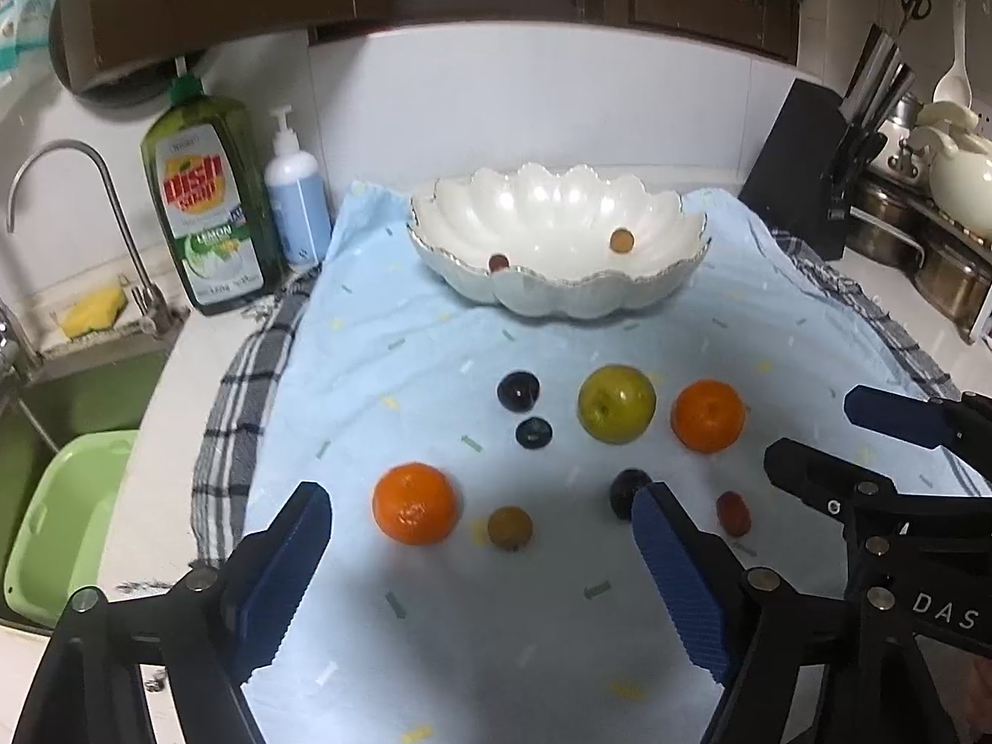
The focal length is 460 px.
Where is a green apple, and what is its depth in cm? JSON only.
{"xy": [617, 404], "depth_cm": 25.5}
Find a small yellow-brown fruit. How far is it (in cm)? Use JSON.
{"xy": [510, 527], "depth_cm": 22.0}
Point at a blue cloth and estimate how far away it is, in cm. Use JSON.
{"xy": [412, 337], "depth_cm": 35.8}
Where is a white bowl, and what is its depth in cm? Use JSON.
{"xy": [561, 248], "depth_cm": 47.0}
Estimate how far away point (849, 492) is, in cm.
10.0
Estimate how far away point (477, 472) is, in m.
0.263
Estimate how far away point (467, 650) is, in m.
0.180
